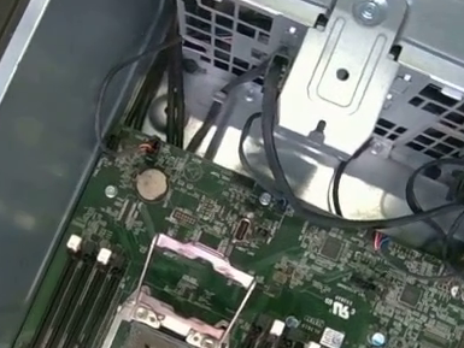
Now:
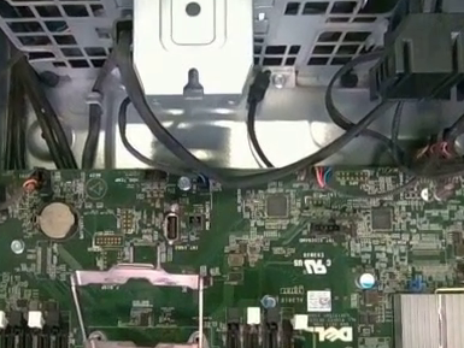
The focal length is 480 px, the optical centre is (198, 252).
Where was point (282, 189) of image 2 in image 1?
[341, 237]
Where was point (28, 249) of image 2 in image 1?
[118, 197]
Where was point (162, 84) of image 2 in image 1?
[294, 123]
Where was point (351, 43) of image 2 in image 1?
[448, 145]
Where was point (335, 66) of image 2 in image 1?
[427, 156]
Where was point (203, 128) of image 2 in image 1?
[296, 159]
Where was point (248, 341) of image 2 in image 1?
[262, 346]
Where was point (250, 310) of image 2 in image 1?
[276, 322]
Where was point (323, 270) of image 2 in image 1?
[346, 315]
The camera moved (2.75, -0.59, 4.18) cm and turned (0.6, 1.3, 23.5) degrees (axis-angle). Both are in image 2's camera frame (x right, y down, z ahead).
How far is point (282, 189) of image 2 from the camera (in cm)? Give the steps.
Same point in image 1: (341, 237)
Lens distortion: small
Corrected for the turn = (341, 237) rotated by (-0.6, -1.3, -23.5) degrees = (313, 189)
Shift in x = 313 - 282 = 31 px
Pixels from centre = 313 - 198 = 115 px
Depth = (focal length * move right - pixels from centre * move ahead) / shift = (480 * 2.75 - 115 * 4.18) / 31 = (1320 - 480.7) / 31 = 839.3 / 31 = 27.1 cm
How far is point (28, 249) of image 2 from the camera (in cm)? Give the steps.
Same point in image 1: (118, 197)
Lens distortion: small
Corrected for the turn = (118, 197) rotated by (-0.6, -1.3, -23.5) degrees = (93, 240)
Shift in x = 93 - 28 = 65 px
Pixels from centre = 93 - 198 = -105 px
Depth = (focal length * move right - pixels from centre * move ahead) / shift = (480 * 2.75 - (-105) * 4.18) / 65 = (1320 - (-438.9)) / 65 = 1758.9 / 65 = 27.1 cm
